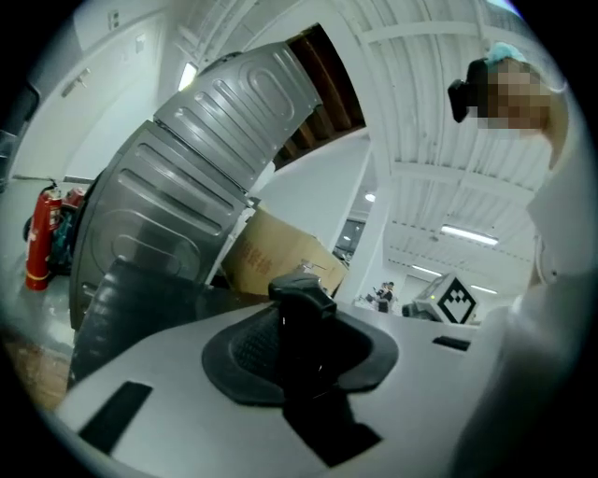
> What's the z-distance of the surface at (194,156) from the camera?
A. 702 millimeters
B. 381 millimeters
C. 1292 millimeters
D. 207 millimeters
B
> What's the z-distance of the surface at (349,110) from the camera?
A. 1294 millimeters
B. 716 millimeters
A
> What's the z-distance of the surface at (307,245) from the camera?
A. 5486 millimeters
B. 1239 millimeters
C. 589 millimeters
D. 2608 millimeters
C
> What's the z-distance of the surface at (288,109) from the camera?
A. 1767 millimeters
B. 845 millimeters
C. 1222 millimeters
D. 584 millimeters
D
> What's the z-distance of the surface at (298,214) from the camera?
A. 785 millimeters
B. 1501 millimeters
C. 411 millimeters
B
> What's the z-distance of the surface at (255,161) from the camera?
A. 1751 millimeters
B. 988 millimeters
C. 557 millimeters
C
